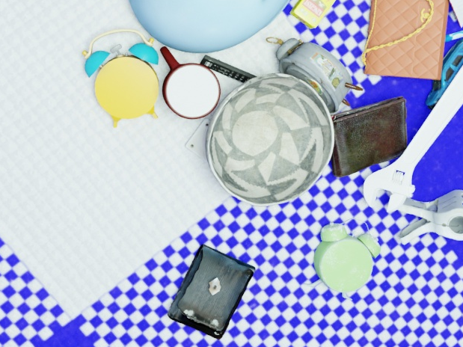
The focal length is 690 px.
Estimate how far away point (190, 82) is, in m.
0.88
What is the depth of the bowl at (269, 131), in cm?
93.5
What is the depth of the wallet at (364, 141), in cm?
98.4
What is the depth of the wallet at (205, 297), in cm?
98.0
